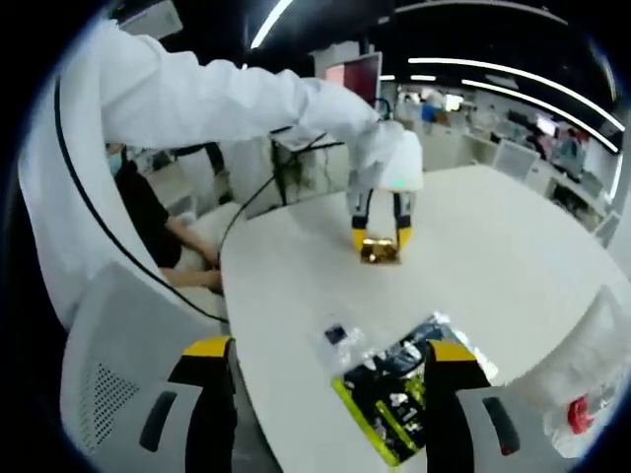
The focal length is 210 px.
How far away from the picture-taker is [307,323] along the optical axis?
243mm

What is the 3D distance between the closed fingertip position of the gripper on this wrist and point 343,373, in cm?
10.1

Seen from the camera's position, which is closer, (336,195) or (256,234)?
(256,234)

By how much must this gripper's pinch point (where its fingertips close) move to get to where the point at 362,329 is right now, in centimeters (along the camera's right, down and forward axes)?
(2.9, 4.4, 10.4)

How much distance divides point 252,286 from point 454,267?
318 millimetres

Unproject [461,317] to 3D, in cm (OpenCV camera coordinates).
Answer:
(17.7, 9.5, 22.4)

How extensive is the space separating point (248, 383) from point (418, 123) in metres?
3.197

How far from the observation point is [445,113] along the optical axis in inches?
81.24

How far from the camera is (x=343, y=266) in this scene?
0.316m

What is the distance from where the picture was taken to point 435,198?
0.479 meters

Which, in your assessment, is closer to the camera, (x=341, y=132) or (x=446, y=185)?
(x=341, y=132)

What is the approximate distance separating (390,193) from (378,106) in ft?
0.823

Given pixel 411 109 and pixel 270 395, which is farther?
pixel 411 109

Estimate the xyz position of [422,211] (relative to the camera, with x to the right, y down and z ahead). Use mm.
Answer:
(212, -78, 432)

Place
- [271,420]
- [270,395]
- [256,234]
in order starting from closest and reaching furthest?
[271,420], [270,395], [256,234]

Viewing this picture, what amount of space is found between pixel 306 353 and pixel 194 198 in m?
1.412

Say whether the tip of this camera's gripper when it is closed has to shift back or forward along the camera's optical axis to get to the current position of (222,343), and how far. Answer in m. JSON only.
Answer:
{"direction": "back", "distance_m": 0.038}

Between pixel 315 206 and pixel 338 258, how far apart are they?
18.0cm

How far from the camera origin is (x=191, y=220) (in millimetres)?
851

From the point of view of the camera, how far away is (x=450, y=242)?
342 mm

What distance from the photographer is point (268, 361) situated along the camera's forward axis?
20.4 centimetres

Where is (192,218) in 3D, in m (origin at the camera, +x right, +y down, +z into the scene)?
(-0.661, -0.135, 0.858)

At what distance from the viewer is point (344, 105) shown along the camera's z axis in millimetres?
215

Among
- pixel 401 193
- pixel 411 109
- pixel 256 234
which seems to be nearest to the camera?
pixel 401 193

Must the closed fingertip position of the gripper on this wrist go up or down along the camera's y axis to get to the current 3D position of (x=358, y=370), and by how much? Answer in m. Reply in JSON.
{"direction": "down", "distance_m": 0.076}

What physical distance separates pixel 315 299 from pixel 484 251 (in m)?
0.323

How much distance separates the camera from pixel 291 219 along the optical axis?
1.419ft
